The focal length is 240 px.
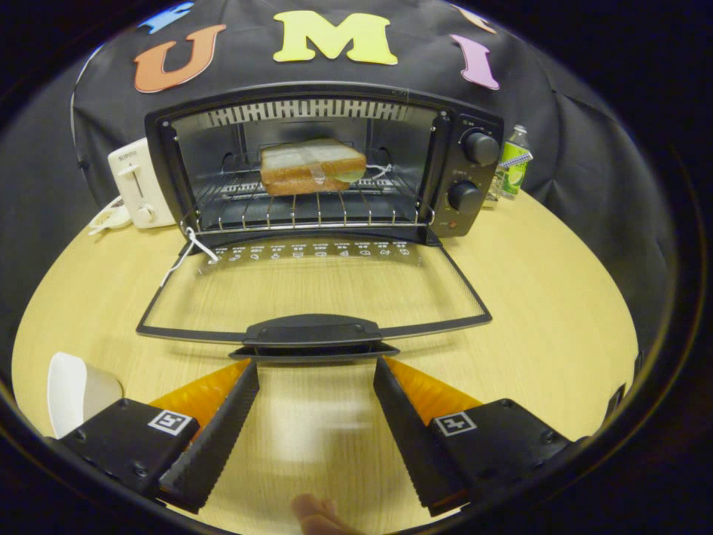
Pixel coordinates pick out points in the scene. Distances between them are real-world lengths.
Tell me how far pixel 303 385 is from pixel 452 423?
0.335 feet

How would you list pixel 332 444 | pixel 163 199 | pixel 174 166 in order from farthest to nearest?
pixel 163 199 > pixel 174 166 > pixel 332 444

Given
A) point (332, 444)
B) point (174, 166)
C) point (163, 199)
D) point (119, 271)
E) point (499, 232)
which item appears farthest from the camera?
point (499, 232)

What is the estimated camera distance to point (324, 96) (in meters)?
0.13

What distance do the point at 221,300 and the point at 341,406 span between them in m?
0.13

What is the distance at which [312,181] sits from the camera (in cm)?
20.2

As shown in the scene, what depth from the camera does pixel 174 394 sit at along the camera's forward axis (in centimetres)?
7.2

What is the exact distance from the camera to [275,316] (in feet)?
0.55

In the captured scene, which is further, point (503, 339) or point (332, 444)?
point (503, 339)

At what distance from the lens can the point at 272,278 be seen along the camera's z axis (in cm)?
19.9

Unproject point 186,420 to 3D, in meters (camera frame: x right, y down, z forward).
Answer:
(-0.059, 0.065, 0.051)

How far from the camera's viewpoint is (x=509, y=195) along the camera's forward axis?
1.337ft

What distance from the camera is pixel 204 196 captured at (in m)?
0.21

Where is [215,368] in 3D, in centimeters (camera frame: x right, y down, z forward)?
(-9.4, 8.0, 12.9)

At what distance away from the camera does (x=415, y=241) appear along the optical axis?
24.9 centimetres

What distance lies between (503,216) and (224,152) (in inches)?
17.93

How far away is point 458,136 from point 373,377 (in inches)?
9.12

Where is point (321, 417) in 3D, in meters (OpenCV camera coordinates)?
(-0.017, 0.106, 0.117)

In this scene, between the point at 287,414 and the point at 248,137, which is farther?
the point at 248,137

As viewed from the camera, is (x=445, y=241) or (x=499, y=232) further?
(x=499, y=232)

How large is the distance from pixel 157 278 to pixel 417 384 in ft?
0.83

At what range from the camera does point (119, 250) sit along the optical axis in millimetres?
204

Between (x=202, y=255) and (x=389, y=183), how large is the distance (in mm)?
247
